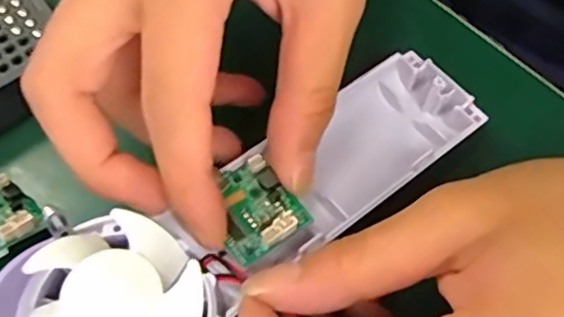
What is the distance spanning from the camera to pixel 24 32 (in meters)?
0.241

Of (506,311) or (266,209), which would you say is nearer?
(506,311)

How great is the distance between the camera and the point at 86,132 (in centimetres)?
17.6

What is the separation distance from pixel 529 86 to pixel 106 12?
0.830 feet

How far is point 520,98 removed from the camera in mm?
345

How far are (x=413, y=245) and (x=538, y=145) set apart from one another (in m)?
0.201

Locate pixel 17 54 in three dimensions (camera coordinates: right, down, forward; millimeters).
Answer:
(-101, -39, 237)

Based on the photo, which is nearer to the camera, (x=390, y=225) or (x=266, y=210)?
(x=390, y=225)

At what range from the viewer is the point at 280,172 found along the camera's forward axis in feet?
0.636

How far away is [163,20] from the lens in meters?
0.164

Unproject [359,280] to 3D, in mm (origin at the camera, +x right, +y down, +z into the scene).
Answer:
(21, 34, 169)

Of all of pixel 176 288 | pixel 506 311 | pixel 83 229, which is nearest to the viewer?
pixel 506 311

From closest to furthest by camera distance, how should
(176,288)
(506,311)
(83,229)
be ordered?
(506,311), (176,288), (83,229)

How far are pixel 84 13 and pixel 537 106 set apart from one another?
258 millimetres

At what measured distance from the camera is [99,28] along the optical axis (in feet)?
0.565

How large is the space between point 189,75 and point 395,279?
79 mm

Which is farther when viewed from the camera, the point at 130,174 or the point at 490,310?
the point at 130,174

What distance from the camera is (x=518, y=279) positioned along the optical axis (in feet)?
0.474

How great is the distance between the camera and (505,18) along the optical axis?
339 millimetres

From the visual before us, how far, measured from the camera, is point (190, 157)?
17.0cm

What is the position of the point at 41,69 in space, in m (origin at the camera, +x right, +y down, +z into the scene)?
(-0.066, -0.024, 0.171)

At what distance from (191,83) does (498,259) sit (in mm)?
91
